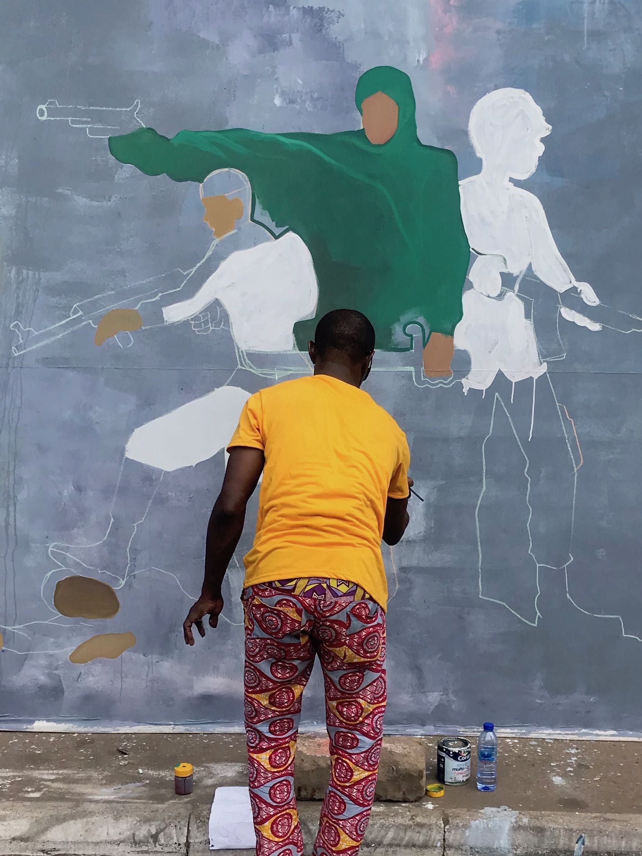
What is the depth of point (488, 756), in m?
4.375
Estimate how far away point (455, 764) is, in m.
4.422
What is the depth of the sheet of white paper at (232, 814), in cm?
399.8
